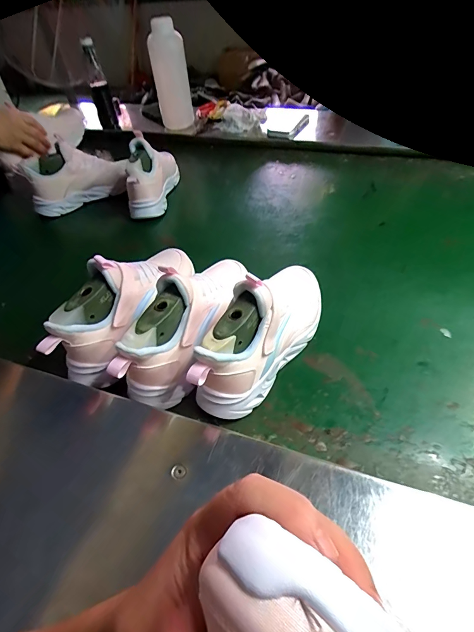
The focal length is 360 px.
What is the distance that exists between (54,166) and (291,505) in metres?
0.82

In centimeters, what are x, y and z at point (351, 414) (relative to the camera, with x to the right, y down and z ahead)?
(13.5, 11.6, 42.3)

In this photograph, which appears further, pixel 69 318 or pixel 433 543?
pixel 69 318

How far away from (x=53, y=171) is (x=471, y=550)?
888 millimetres

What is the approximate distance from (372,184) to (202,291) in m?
0.52

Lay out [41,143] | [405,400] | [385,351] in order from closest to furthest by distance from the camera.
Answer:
[405,400]
[385,351]
[41,143]

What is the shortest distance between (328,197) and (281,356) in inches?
17.27

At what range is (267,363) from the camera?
0.42 m

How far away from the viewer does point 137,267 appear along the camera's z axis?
19.64 inches

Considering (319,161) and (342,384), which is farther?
(319,161)

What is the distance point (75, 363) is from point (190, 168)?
661 millimetres

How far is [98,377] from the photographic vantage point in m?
0.45

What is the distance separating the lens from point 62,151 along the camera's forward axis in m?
0.74

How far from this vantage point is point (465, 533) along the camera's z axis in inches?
12.46

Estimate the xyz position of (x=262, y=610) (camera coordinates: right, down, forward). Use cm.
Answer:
(0.7, 8.5, 10.3)

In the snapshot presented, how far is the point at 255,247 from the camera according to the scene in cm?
67.7

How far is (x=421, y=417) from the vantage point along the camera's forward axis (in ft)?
1.36

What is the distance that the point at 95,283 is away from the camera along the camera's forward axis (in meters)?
0.44

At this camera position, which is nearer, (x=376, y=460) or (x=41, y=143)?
(x=376, y=460)

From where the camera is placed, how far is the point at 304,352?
1.607 ft

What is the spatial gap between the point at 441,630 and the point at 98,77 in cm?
122.1

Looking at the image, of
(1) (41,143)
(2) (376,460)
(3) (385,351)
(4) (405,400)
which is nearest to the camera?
(2) (376,460)

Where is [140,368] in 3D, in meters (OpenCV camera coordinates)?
(-0.107, 0.059, 0.397)
